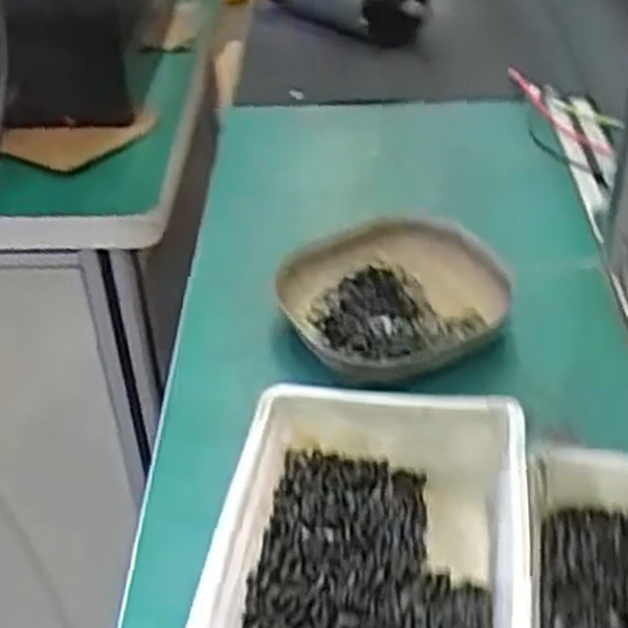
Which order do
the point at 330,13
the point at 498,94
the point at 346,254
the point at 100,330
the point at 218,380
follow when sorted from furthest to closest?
the point at 330,13, the point at 498,94, the point at 100,330, the point at 346,254, the point at 218,380

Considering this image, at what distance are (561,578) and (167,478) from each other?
0.730 ft

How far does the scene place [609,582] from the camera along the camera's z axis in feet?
1.43

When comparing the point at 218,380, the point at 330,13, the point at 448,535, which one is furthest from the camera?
the point at 330,13

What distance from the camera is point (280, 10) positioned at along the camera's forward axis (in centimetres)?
103.0

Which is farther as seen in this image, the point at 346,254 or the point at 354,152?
the point at 354,152

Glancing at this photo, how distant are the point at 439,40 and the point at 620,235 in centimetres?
39.1

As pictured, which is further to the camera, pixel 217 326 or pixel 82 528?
pixel 82 528

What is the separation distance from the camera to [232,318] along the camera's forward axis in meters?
0.66

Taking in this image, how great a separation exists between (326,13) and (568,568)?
28.02 inches

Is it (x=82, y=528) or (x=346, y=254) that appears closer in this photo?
(x=346, y=254)

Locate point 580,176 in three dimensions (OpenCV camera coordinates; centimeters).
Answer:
(22.1, -11.4, 76.6)

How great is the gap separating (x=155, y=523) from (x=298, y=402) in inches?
3.93

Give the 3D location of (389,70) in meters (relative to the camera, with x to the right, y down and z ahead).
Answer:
(0.081, -0.261, 1.007)

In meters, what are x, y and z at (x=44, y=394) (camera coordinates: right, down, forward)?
(-0.227, 0.068, 0.826)

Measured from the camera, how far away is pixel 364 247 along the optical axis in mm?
657

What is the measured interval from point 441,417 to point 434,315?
0.15 meters

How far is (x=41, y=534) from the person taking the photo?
893 mm

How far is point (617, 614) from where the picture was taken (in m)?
0.42

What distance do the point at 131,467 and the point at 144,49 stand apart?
42.6cm

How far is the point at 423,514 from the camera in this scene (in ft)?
1.63

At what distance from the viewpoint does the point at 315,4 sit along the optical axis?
3.262ft

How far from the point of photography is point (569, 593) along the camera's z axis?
0.43m
